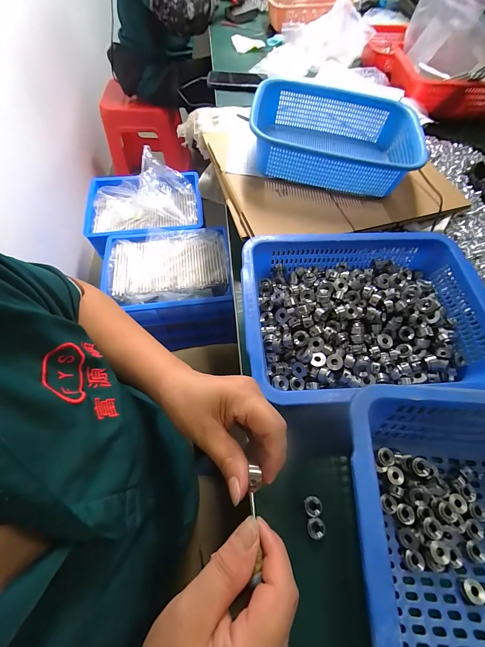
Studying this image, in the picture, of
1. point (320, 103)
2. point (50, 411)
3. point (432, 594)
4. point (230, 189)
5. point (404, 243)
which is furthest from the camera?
point (320, 103)

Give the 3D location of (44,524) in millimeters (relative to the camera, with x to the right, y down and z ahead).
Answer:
(-105, 106, 146)

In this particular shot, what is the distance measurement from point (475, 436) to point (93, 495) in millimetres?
397

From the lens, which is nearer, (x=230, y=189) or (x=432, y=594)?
(x=432, y=594)

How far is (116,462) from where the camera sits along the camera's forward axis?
0.658ft

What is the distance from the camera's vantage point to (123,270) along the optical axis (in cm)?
90.5

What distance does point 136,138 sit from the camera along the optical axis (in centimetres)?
142.2

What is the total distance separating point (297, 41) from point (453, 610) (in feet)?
3.952

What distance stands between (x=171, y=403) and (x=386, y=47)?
1130mm

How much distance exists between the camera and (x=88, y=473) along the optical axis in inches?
7.10

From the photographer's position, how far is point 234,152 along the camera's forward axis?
29.35 inches

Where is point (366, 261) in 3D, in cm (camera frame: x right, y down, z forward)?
(18.8, -9.4, 41.9)

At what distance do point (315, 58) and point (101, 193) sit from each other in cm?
82.9

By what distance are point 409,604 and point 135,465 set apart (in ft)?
1.028

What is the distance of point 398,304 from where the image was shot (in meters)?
0.365

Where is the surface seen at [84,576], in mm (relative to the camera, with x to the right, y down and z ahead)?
(-93, 149, 163)

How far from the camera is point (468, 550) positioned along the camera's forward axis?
30.3 centimetres

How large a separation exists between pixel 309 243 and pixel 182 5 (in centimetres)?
108.0

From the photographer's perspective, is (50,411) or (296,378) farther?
(296,378)

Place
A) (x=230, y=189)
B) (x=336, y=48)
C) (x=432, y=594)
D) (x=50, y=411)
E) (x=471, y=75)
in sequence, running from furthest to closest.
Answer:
(x=336, y=48) > (x=471, y=75) > (x=230, y=189) > (x=432, y=594) > (x=50, y=411)

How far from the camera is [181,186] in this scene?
104.4cm

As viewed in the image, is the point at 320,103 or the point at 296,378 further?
the point at 320,103

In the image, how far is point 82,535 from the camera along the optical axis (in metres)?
0.156
